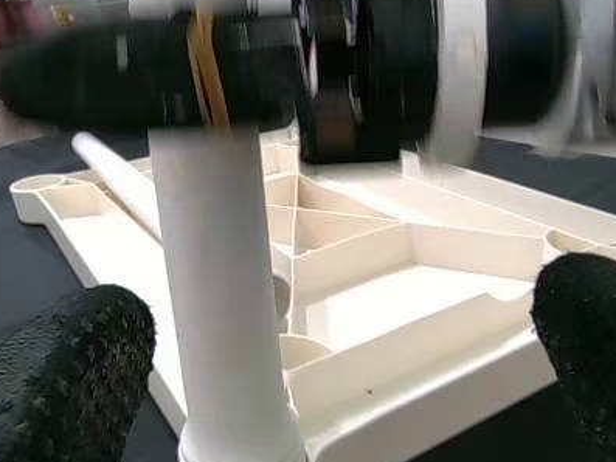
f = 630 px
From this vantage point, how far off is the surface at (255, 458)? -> 0.236 m
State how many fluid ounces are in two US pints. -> 32 fluid ounces
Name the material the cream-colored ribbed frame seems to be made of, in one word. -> Plastic
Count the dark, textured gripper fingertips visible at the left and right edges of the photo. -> Two fingertips
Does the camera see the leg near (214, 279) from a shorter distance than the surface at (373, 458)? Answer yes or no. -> Yes
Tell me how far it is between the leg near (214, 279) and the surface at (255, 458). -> 0.075 m
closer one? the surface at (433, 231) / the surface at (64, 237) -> The surface at (433, 231)
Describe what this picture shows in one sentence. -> A blurry black gripper or robot arm is in front of an upright white tube standing on a cream-colored ribbed plastic frame, which lies on a dark surface with another white tube resting across it.
